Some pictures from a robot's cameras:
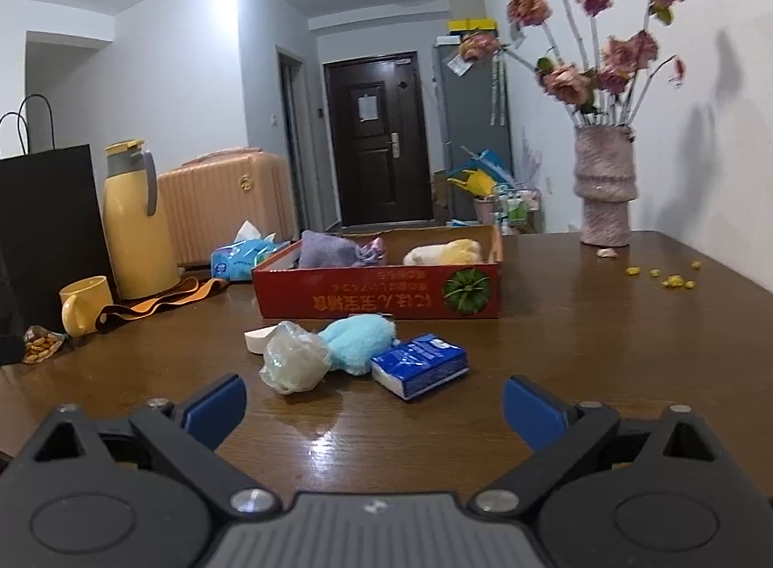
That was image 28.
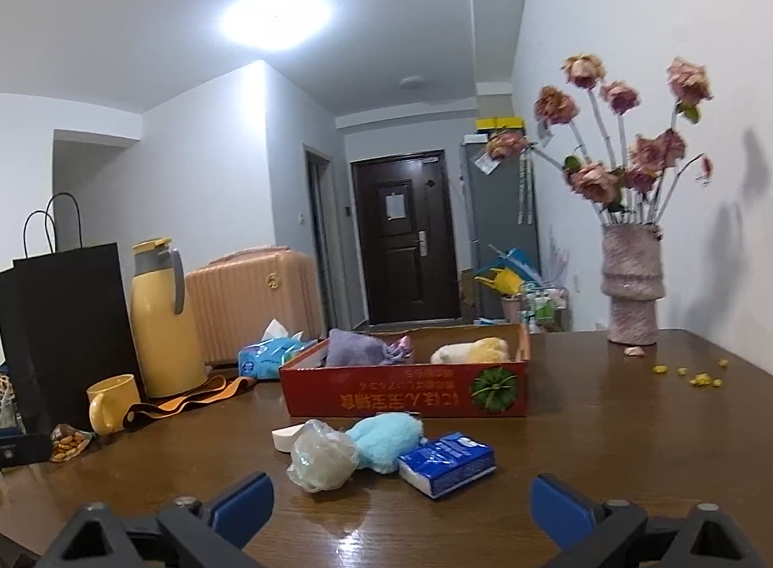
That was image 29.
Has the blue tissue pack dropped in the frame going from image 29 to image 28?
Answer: No.
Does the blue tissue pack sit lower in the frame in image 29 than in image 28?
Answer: Yes.
